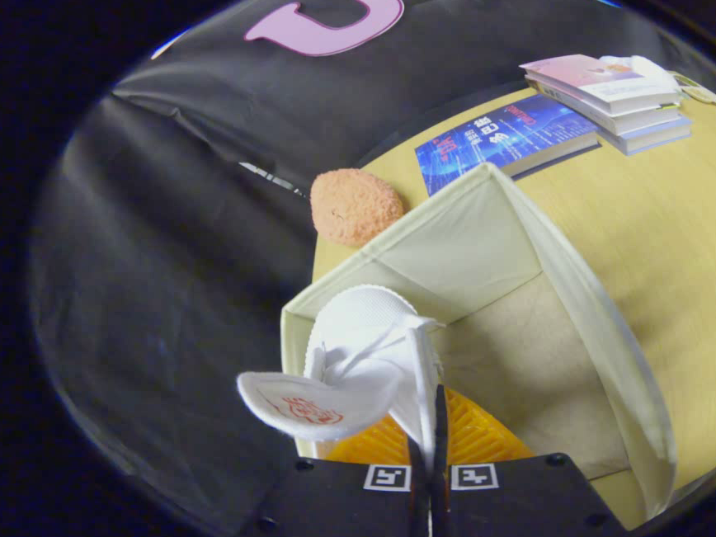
viewer distance to pixel column 217, row 216	0.575m
pixel column 605, row 272 to pixel column 444, row 88 dist	0.603m
depth to pixel column 583, row 346	0.165m
pixel column 385, row 426/pixel column 433, row 242 farther from lens	pixel column 433, row 242
pixel column 605, row 272 distance to camera	0.177m
viewer distance to pixel column 444, row 88	0.496m
